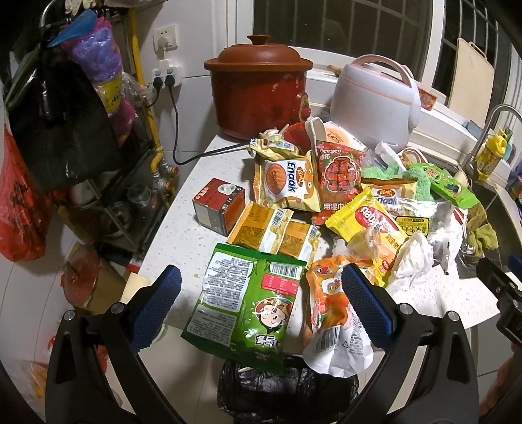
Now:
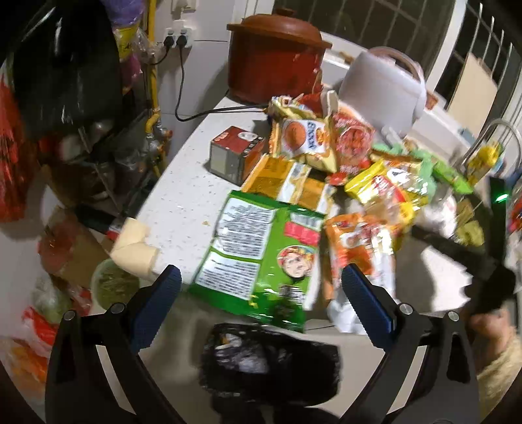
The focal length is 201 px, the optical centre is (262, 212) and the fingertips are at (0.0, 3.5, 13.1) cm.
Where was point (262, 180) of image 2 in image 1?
[245, 230]
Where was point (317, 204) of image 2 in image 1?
[299, 250]
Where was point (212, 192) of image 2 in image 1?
[202, 245]
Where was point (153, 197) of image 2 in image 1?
[152, 252]
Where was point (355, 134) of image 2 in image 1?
[340, 165]
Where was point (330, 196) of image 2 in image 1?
[315, 237]
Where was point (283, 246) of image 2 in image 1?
[260, 299]
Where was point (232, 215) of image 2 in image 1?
[216, 270]
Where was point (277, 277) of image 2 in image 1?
[253, 327]
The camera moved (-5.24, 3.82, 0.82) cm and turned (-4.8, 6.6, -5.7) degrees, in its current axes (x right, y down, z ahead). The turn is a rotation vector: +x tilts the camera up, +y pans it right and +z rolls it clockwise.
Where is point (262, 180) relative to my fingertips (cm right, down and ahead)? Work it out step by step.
Same point in image 1: (245, 230)
Lens distortion: small
Corrected for the turn = (245, 230) rotated by (4.8, -6.6, 5.7) degrees = (221, 210)
Shift in x = 221 - 262 = -41 px
Pixels from centre = 221 - 262 = -41 px
Depth = (focal length * move right - pixels from centre * move ahead) / shift = (201 * (-5.24) - (-41) * 0.82) / (-41) = (-1053.24 - (-33.62)) / (-41) = -1019.62 / (-41) = 24.9 cm
Right of the camera = (x - centre x) * depth / focal length = (262 - 262) * 24.9 / 201 = 0.0 cm
Down from the camera = (y - centre y) * depth / focal length = (180 - 212) * 24.9 / 201 = -4.0 cm
From the fingertips = (right, down, depth) - fingertips = (0.0, -4.0, 24.9) - (0.0, 3.5, 13.1) = (0.0, -7.5, 11.8) cm
Between the fingers? no
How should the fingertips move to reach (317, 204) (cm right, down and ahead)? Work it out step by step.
Same point in image 1: (299, 250)
Lens distortion: small
Corrected for the turn = (299, 250) rotated by (4.8, -6.6, 5.7) degrees = (272, 235)
Shift in x = 272 - 317 = -45 px
Pixels from centre = 272 - 262 = 10 px
Depth = (focal length * move right - pixels from centre * move ahead) / shift = (201 * (-5.24) - 10 * 0.82) / (-45) = (-1053.24 - 8.2) / (-45) = -1061.44 / (-45) = 23.6 cm
Right of the camera = (x - centre x) * depth / focal length = (317 - 262) * 23.6 / 201 = 6.5 cm
Down from the camera = (y - centre y) * depth / focal length = (204 - 212) * 23.6 / 201 = -0.9 cm
From the fingertips = (right, down, depth) - fingertips = (6.5, -0.9, 23.6) - (0.0, 3.5, 13.1) = (6.5, -4.4, 10.5) cm
Between the fingers? no
